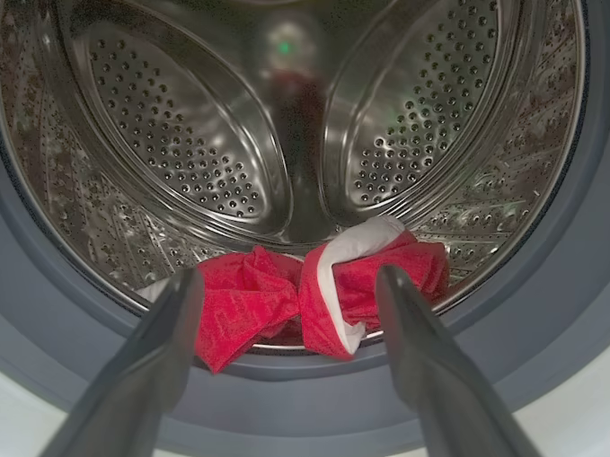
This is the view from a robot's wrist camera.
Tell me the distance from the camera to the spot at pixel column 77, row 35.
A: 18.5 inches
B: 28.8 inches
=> A: 18.5 inches
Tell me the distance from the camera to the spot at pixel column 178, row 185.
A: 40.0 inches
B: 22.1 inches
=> B: 22.1 inches
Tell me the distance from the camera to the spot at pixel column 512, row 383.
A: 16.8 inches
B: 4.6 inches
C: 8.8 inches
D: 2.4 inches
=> C: 8.8 inches
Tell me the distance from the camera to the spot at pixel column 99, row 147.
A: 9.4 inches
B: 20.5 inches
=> B: 20.5 inches
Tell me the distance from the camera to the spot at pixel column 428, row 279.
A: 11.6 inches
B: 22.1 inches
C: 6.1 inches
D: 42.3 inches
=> A: 11.6 inches
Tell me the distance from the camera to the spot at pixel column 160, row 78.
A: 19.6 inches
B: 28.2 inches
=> A: 19.6 inches
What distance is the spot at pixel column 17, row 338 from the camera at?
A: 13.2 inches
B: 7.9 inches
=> B: 7.9 inches
